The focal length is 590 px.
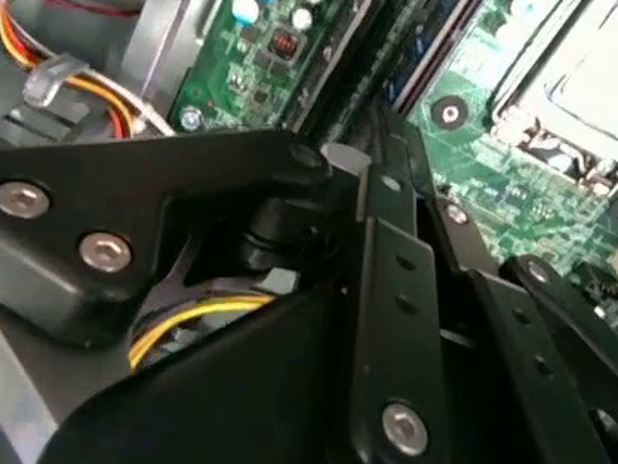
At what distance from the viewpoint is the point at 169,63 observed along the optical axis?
19.3 centimetres

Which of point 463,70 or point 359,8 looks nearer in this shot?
point 359,8

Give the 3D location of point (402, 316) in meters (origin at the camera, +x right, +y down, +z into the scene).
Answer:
(0.013, 0.012, 0.083)

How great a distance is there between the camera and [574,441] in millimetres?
75

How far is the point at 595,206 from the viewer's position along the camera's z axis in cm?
20.3

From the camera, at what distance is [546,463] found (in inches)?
2.76

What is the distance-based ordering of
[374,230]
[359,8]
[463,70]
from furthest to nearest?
[463,70] → [359,8] → [374,230]

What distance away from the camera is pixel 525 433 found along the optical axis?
0.075 meters

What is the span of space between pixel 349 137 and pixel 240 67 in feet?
0.136

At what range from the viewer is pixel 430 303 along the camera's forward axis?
89mm

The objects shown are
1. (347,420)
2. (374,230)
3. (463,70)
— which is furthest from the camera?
(463,70)

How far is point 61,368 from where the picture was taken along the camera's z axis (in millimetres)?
73

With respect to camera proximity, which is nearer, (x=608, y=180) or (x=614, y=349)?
(x=614, y=349)

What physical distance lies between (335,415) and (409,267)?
3.4 cm

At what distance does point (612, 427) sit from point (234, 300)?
12.0 centimetres

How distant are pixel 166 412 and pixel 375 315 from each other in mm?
30

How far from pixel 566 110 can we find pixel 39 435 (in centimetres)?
16.9

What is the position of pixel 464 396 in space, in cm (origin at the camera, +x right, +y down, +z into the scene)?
(2.2, 2.3, 8.5)

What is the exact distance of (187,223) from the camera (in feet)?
0.327

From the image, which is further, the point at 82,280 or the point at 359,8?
the point at 359,8

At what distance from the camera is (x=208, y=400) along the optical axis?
0.068 metres

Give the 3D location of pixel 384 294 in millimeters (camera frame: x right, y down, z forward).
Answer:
(11, 9, 85)

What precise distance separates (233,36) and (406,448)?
0.481 ft
